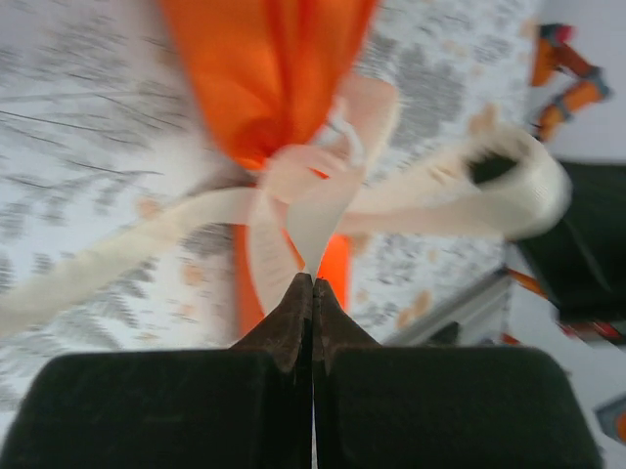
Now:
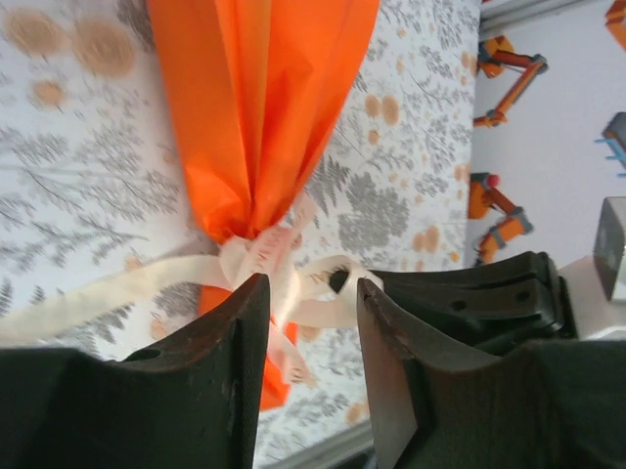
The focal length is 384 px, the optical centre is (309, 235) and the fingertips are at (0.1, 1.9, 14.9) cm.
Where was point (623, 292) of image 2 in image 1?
out of view
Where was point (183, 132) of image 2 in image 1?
[179, 16]
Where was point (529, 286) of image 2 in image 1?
out of view
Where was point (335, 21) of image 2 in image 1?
out of view
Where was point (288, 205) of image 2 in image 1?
[327, 109]
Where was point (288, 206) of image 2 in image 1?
[327, 110]
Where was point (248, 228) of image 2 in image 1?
[284, 144]
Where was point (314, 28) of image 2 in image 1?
out of view
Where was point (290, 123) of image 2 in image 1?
out of view
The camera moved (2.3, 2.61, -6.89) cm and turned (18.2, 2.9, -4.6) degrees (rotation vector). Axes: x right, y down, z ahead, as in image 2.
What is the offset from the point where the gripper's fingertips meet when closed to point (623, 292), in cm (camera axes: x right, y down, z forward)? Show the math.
Same point in image 1: out of view, so can't triangulate
Estimated depth ≈ 17.7 cm
Right of the camera ≈ 14.7 cm
Down from the camera ≈ 2.7 cm
Offset = (right, down, depth) - fingertips = (14.7, 2.7, 17.7) - (0.1, 1.9, 14.9) = (14.6, 0.8, 2.8) cm
Would closing now pinch that exact spot? no
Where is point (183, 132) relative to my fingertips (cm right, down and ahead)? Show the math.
Same point in image 1: (179, 16)
Lens distortion: small
Corrected for the turn = (179, 16) rotated by (-18.2, -2.9, 4.6) degrees = (185, 146)
Disparity in y = 146 - 132 = 14 px
Pixels from centre = 146 - 235 = -89 px
Depth = (focal length × move down - pixels from centre × move ahead) / disparity = (384 × 2.61 - (-89) × (-6.89)) / 14 = (1002.24 - 613.21) / 14 = 389.03 / 14 = 27.8 cm
Right of the camera = (x - centre x) × depth / focal length = (183 - 309) × 27.8 / 384 = -9.1 cm
Down from the camera = (y - centre y) × depth / focal length = (132 - 235) × 27.8 / 384 = -7.5 cm
Offset = (right, down, depth) - fingertips = (-9.1, -7.5, 27.8) - (0.1, 1.9, 14.9) = (-9.2, -9.4, 12.9) cm
Would closing now pinch that exact spot? no
